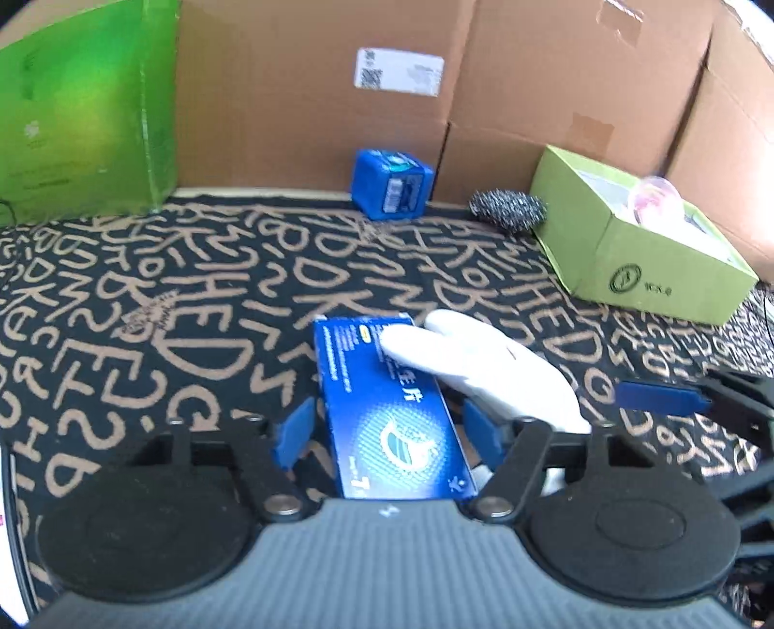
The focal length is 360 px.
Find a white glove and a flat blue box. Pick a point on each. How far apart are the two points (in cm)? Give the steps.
White glove: at (484, 368), depth ~ 16.5 cm
Flat blue box: at (387, 411), depth ~ 16.0 cm
Gap in the image plane ~ 4.9 cm
Depth gap = 16.5 - 16.0 = 0.5 cm
Distance = sqrt(gap in the image plane**2 + depth gap**2) = sqrt(4.9**2 + 0.5**2) = 4.9 cm
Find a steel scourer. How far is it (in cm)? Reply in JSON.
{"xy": [508, 211], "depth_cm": 34.2}
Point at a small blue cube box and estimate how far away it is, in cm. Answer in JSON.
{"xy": [392, 187], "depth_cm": 30.6}
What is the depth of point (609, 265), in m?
0.260
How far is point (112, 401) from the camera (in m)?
0.147
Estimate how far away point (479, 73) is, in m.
0.290
